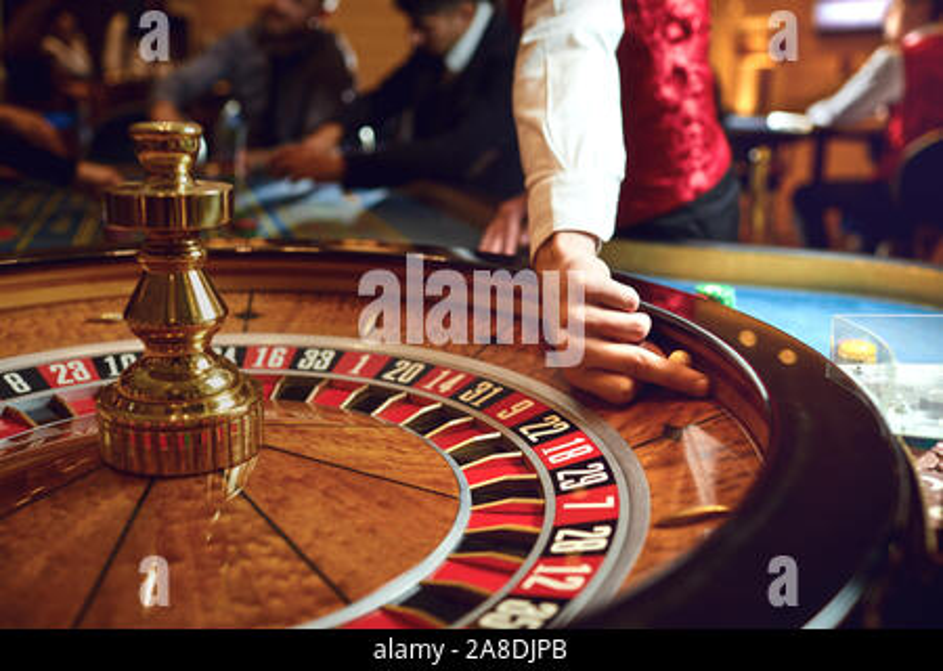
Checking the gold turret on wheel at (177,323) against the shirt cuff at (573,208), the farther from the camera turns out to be the shirt cuff.
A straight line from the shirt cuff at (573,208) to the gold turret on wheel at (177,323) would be 422 mm long.
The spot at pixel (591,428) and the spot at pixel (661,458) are 79 mm apart.
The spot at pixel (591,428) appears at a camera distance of 1108 mm.
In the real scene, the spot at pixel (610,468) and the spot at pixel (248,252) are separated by 532 mm, point to point.
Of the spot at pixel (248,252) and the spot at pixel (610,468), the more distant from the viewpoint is the spot at pixel (248,252).
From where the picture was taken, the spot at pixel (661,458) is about 1047 mm away.
